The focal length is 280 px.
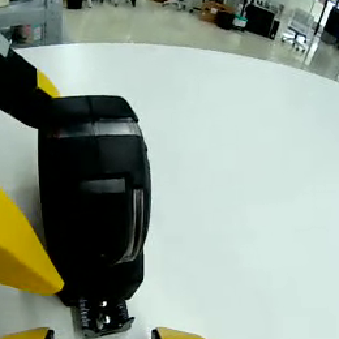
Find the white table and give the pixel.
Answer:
(270,271)

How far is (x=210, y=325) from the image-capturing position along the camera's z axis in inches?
5.58

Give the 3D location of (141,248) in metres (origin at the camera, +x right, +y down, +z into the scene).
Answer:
(-0.011, 0.033, 0.114)

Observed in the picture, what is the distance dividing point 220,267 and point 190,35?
11.978ft

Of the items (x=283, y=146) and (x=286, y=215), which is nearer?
(x=286, y=215)

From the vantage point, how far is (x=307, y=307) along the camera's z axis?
166 millimetres

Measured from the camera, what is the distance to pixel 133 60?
14.59 inches

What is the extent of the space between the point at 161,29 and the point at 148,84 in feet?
11.144

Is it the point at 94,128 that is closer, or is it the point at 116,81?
the point at 94,128

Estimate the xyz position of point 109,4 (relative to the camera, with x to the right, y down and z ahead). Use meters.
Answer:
(-0.837, -2.769, 3.929)

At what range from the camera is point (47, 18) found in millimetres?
705

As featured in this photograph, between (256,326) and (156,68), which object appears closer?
(256,326)

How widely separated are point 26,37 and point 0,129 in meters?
1.996

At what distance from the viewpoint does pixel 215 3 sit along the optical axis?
415.3cm

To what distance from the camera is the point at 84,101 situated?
115 mm

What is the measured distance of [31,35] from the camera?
1724 millimetres

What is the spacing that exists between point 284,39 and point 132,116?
575.4 cm

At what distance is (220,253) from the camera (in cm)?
18.0
